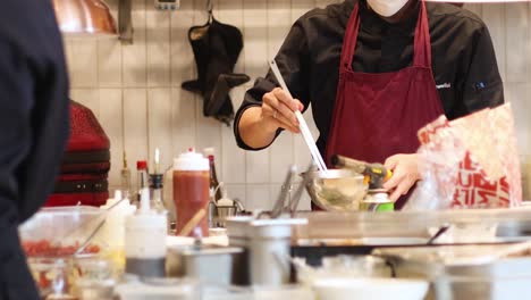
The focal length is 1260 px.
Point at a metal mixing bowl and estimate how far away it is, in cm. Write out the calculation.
Position in the image: (336, 189)
Opposite edges: (306, 184), (365, 194)
Apparent size = √((365 − 306)² + (194 − 184)²) = 60 px
Physical size ≈ 15.1 cm
Depth = focal length × physical size / apparent size = 1260 × 15.1 / 60 = 317.1 cm
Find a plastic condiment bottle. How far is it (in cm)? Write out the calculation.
Position in the image: (191, 189)
Opposite edges: (191, 149), (203, 235)
Apparent size = √((203 − 191)² + (235 − 149)²) = 87 px
Physical size ≈ 22.0 cm
Depth = focal length × physical size / apparent size = 1260 × 22.0 / 87 = 318.6 cm
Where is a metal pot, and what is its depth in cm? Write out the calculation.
Position in the image: (204, 264)
Opposite edges: (167, 260), (241, 267)
Apparent size = √((241 − 167)² + (267 − 260)²) = 74 px
Physical size ≈ 15.2 cm
Depth = focal length × physical size / apparent size = 1260 × 15.2 / 74 = 258.8 cm
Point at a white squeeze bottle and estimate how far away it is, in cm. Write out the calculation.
Position in the image: (145, 240)
Opposite edges: (145, 276), (146, 189)
Apparent size = √((146 − 145)² + (276 − 189)²) = 87 px
Physical size ≈ 18.1 cm
Depth = focal length × physical size / apparent size = 1260 × 18.1 / 87 = 262.1 cm
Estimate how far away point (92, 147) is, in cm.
470.5
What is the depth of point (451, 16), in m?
4.094
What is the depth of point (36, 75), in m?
2.359
